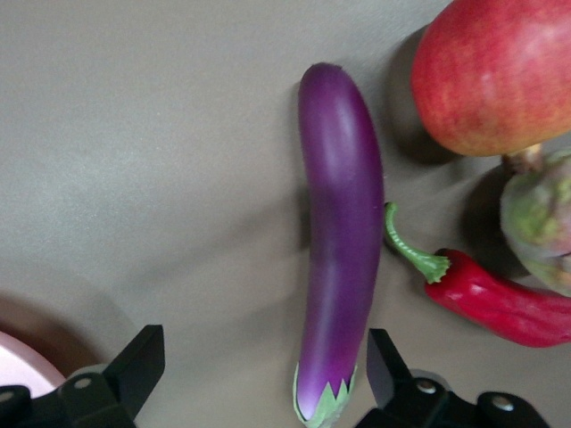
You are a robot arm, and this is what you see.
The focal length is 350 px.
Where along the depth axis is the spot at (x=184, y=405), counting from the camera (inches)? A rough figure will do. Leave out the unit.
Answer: 10
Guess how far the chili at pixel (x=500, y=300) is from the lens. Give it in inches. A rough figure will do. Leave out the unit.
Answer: 7
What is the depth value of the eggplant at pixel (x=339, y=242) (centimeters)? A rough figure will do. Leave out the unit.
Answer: 18
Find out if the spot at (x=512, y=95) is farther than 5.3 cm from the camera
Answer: yes
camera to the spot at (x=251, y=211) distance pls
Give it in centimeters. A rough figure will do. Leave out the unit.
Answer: 21
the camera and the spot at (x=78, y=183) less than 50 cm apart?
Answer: yes
